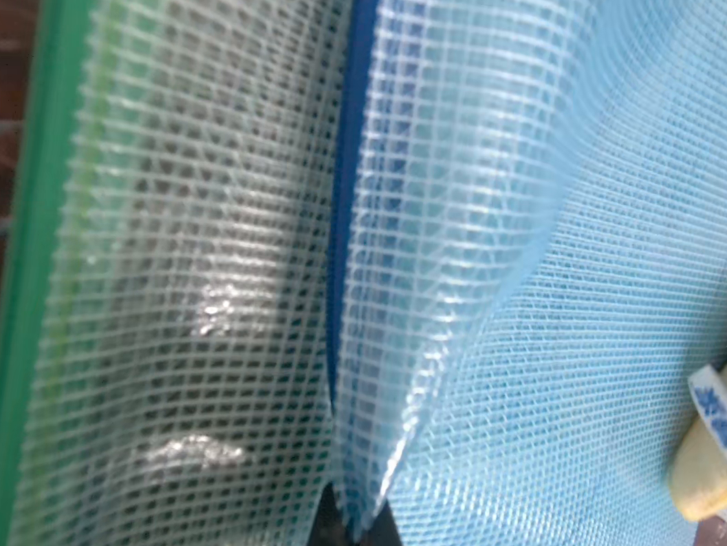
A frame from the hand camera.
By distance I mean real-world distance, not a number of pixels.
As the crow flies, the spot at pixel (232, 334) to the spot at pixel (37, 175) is 3.7 centimeters.
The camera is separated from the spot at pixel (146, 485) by 8.1 centimeters.
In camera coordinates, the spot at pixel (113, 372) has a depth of 7.3 centimeters.
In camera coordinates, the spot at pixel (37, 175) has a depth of 6.1 centimeters.
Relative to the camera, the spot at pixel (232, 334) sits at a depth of 8.2 centimeters.
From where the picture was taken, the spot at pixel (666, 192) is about 13.4 centimeters away.
